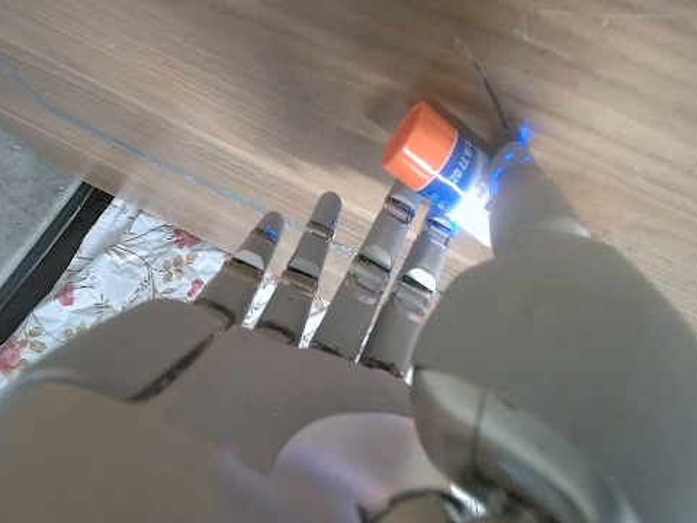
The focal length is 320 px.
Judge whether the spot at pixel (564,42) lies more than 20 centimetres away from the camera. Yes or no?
no
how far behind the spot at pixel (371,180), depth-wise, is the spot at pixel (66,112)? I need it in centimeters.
12.4
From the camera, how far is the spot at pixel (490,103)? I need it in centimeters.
11.7
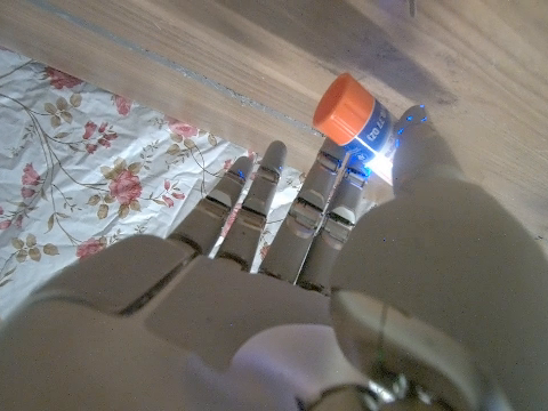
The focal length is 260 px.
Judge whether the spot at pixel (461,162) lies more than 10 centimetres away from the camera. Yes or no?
yes
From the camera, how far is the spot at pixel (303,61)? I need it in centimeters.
17.6
